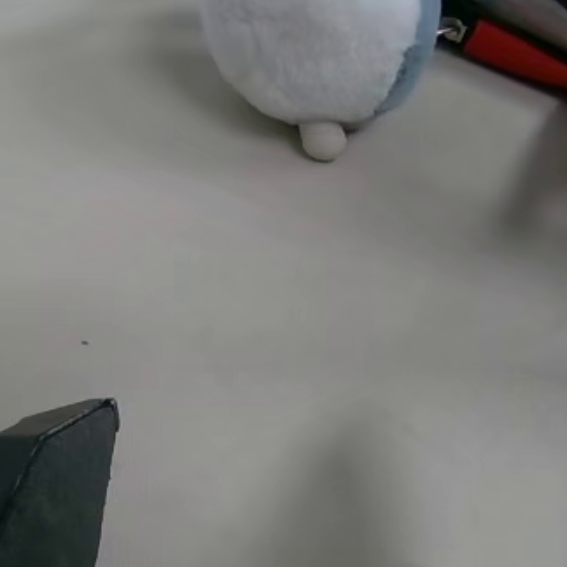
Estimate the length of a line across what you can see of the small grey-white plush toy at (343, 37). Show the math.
Actual size: about 6.6 cm
Endpoints: (207, 37), (434, 37)
Apparent size = 434 - 207 = 227 px
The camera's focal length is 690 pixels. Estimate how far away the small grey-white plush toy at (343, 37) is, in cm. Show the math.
Depth = focal length * actual size / apparent size = 690 * 6.6 / 227 = 20.1 cm
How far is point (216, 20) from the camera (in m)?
0.20
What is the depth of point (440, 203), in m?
0.21
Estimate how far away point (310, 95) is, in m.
0.20
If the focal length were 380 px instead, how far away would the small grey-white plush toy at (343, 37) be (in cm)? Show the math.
Depth = focal length * actual size / apparent size = 380 * 6.6 / 227 = 11.0 cm
